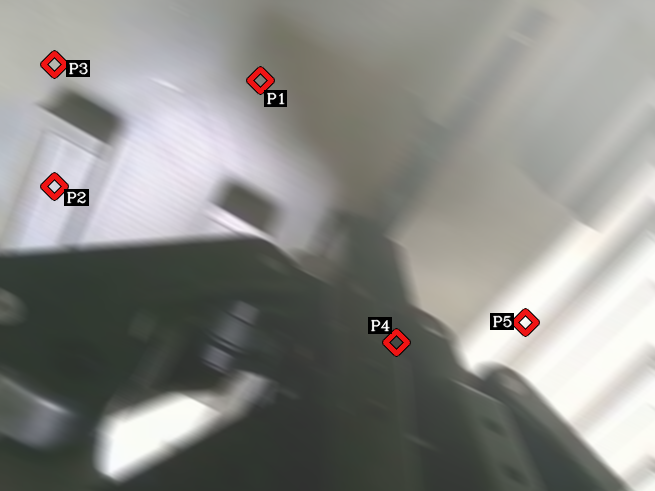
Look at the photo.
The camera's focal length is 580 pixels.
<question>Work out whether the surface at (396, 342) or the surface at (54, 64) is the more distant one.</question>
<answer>The surface at (54, 64).</answer>
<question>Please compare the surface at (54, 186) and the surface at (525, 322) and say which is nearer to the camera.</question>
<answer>The surface at (54, 186).</answer>
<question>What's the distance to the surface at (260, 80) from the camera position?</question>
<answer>14.4 cm.</answer>
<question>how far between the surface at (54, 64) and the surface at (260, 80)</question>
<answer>5.0 cm.</answer>
